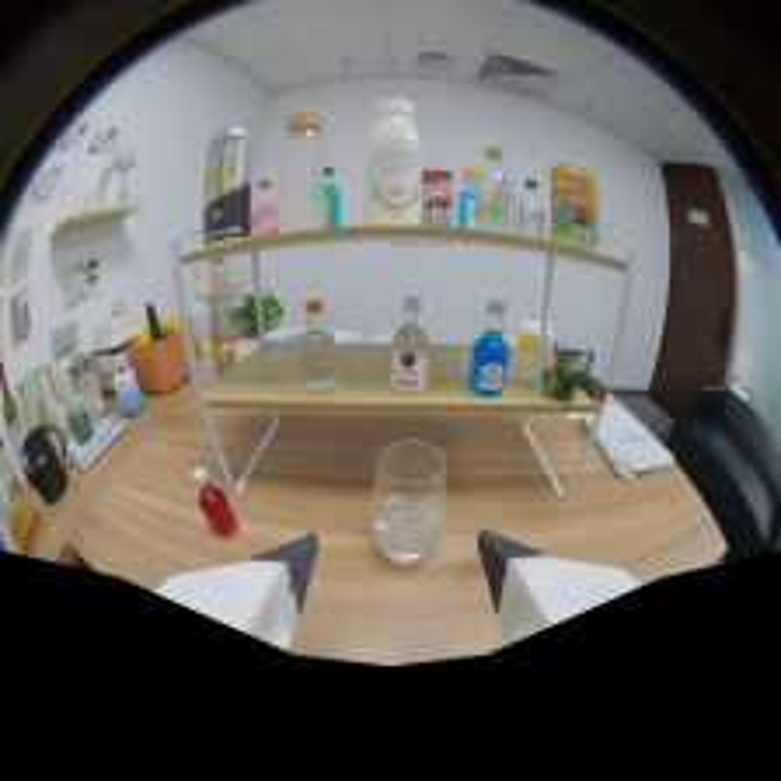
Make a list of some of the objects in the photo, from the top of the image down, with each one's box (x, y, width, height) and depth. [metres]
- white bottle: [366, 98, 56, 129]; 0.207 m
- black tall can: [202, 126, 53, 118]; 0.216 m
- clear glass liquor bottle: [478, 146, 38, 84]; 0.223 m
- colorful yellow can: [551, 164, 49, 84]; 0.205 m
- white bottle: [520, 181, 27, 56]; 0.313 m
- two-tier wooden shelf: [174, 227, 461, 272]; 0.374 m
- clear glass liquor bottle: [390, 296, 39, 98]; 0.297 m
- clear glass liquor bottle: [300, 300, 38, 94]; 0.311 m
- blue liquor bottle: [471, 300, 38, 97]; 0.298 m
- white bottle: [192, 303, 28, 74]; 0.741 m
- white bottle: [520, 314, 31, 35]; 0.708 m
- clear drinking glass: [373, 439, 73, 126]; 0.303 m
- small red bottle: [192, 467, 45, 70]; 0.290 m

